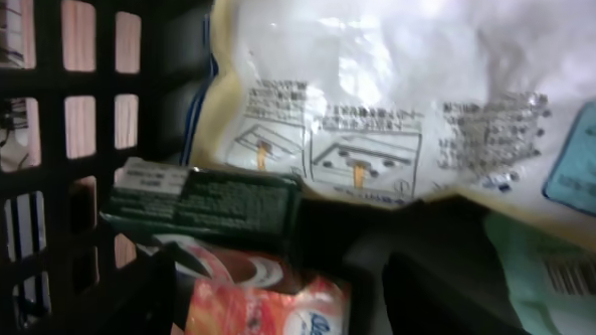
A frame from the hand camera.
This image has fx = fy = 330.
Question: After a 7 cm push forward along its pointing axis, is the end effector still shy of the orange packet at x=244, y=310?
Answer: nope

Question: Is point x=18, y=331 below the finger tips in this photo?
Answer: Yep.

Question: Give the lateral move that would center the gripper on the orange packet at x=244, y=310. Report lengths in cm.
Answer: Estimate: 1.4 cm to the left.

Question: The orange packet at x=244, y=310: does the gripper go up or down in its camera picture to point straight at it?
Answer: Down, in the image.

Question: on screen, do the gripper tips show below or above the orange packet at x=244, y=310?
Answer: In the 2D image, the gripper tips are above the orange packet at x=244, y=310.

